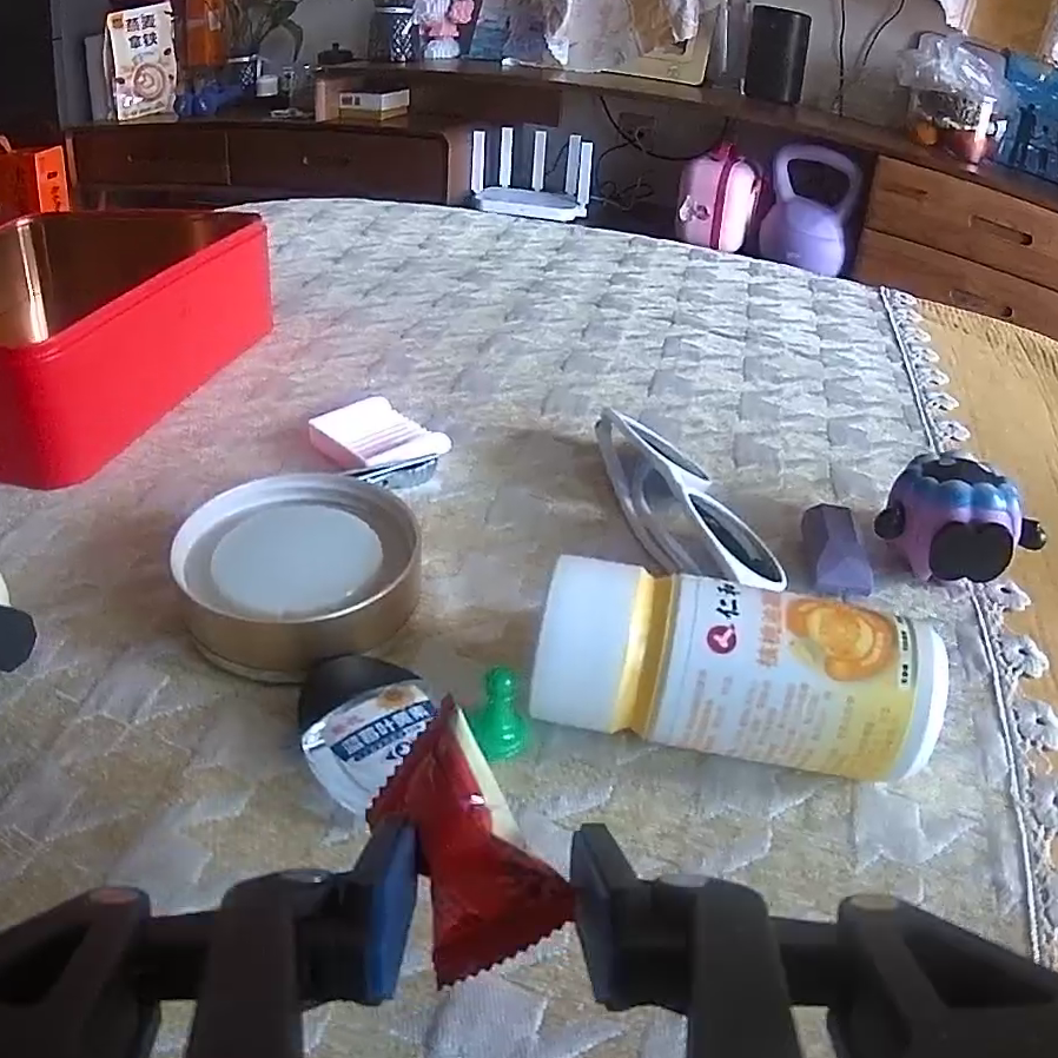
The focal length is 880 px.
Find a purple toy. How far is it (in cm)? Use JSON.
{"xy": [951, 515], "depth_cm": 26.5}
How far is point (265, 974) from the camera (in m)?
0.073
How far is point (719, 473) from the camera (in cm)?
34.1
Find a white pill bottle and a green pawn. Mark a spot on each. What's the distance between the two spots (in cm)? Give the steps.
White pill bottle: at (787, 679), depth ≈ 20.1 cm
Green pawn: at (500, 722), depth ≈ 22.5 cm
Difference across the image ≈ 6.9 cm
Depth difference = 22.5 - 20.1 = 2.4 cm
Total distance = √(difference across the image² + depth difference²) = √(6.9² + 2.4²) = 7.3 cm
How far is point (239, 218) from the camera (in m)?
0.397
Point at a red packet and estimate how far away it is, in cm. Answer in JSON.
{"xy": [500, 898], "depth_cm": 13.2}
